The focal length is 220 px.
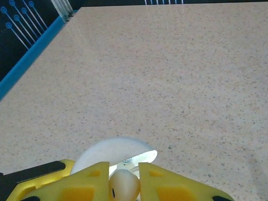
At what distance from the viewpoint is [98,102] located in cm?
46.0

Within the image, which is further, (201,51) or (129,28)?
(129,28)

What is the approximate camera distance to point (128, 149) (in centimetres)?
10.4

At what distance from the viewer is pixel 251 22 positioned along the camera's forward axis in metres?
0.489

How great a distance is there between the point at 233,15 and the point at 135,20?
0.252m

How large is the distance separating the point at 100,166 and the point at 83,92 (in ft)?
1.379

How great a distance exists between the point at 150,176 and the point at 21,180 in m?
0.073

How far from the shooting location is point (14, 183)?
108 millimetres

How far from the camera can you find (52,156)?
0.405 metres

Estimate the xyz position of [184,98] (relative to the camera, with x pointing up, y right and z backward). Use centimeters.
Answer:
(0.4, 9.5, -41.3)

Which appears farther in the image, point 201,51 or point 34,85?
point 34,85

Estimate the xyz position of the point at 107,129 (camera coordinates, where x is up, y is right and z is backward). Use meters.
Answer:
(-0.055, -0.051, -0.414)

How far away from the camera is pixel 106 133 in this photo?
16.13 inches

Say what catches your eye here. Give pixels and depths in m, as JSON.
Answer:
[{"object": "white earbud", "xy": [123, 191], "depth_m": 0.083}]

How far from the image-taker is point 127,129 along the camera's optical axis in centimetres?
40.3

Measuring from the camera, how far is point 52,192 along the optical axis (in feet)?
0.214

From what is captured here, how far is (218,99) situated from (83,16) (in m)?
0.530

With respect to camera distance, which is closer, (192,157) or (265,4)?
(192,157)
